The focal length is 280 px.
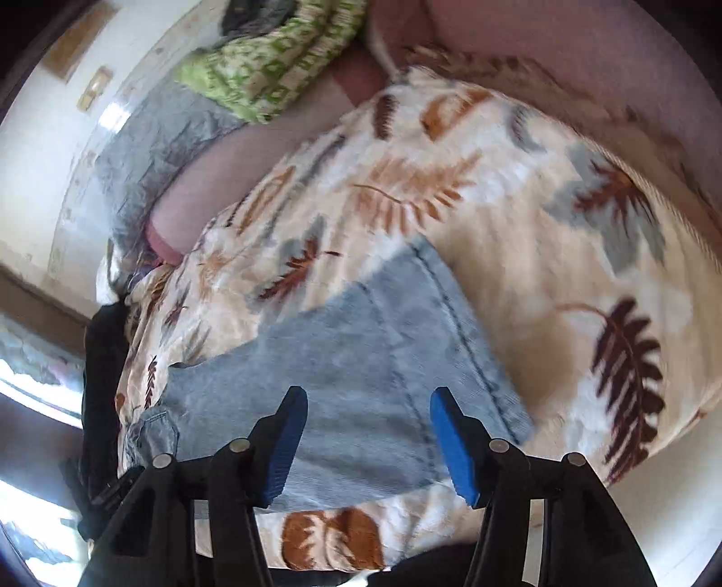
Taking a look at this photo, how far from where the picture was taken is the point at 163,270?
2.224 ft

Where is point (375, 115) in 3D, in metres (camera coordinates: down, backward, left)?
(-0.360, -0.399, -0.017)

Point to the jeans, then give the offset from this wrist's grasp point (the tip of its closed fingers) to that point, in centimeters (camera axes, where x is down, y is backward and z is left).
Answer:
(361, 361), offset (-0.4, -7.5, 0.4)

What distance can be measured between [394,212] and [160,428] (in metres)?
0.465

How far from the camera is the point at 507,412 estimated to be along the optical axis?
5.13 inches

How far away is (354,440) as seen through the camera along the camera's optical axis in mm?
178

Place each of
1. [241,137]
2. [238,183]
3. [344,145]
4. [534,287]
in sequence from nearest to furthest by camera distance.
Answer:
[534,287] → [344,145] → [241,137] → [238,183]

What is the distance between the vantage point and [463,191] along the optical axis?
0.780ft

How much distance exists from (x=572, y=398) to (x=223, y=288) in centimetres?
41.3

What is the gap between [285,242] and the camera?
0.354 meters

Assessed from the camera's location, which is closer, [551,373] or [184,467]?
[184,467]

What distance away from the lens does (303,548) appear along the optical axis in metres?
0.177

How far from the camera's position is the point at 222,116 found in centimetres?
42.2

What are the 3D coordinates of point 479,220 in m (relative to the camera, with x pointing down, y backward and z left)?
(-0.084, -0.215, -0.099)

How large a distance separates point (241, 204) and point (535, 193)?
57.8cm

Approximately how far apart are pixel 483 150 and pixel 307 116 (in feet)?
1.431

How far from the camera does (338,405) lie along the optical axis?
0.197m
